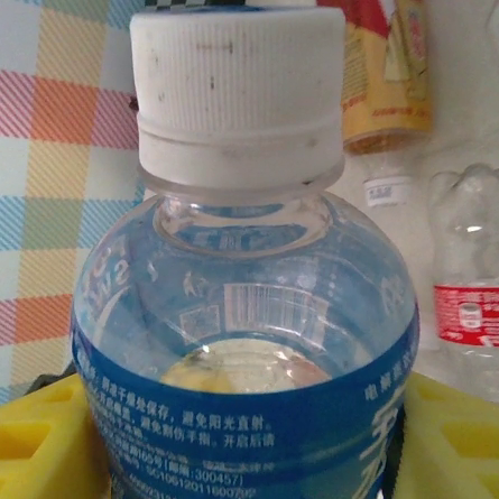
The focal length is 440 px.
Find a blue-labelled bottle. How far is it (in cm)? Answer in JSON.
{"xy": [246, 325], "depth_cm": 6.4}
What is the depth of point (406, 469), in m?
0.08
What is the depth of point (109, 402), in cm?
6.4
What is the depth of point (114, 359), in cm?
6.3
